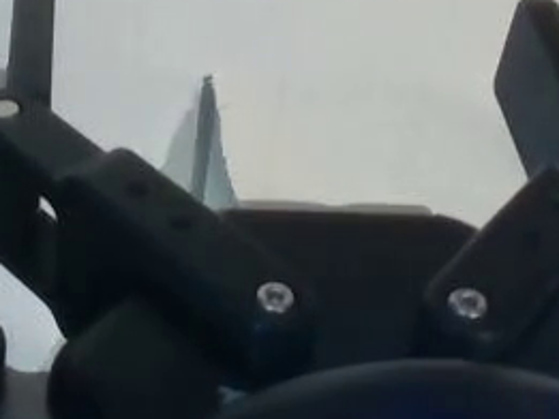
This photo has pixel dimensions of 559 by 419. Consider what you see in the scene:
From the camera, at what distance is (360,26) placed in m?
0.681

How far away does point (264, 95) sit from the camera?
27.65 inches

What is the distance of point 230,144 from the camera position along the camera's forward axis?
0.722 m

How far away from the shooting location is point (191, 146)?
2.360ft

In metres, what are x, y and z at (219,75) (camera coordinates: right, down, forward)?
(-0.031, -0.071, 0.687)

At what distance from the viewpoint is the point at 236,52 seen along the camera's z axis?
0.678 meters

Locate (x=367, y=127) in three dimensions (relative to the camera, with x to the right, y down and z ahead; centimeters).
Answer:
(4.8, -4.6, 73.1)

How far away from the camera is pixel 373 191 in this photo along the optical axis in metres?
0.766

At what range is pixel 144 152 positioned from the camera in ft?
2.349

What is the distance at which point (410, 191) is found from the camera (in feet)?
2.537

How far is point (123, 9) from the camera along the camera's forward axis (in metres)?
0.645
